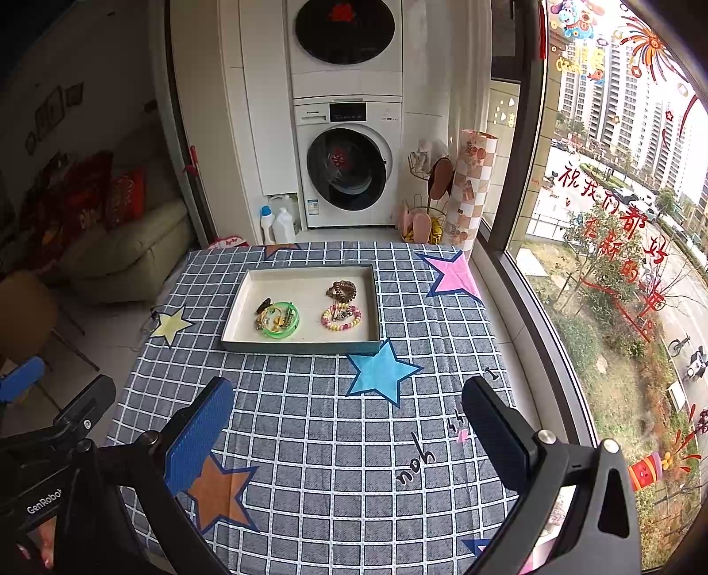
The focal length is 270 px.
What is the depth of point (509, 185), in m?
1.047
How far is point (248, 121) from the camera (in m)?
1.205
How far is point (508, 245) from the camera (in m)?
1.256
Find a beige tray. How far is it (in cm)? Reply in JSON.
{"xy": [303, 286], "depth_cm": 59.5}
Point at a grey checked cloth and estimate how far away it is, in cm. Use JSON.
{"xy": [330, 500], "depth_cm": 30.3}
